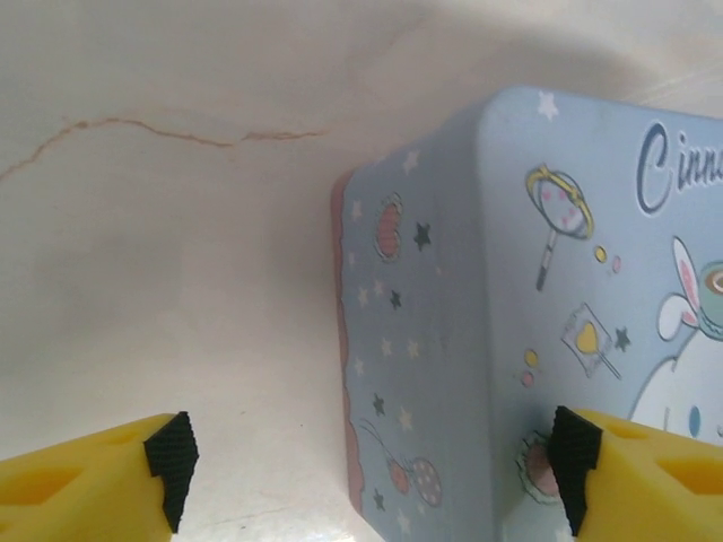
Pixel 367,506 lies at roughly 14.2 centimetres from the camera.
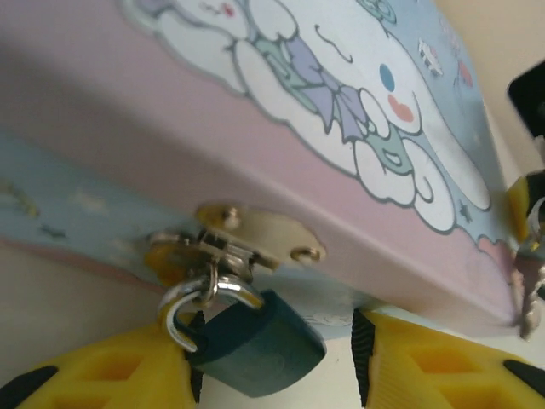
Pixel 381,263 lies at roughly 6.1 centimetres from the camera.
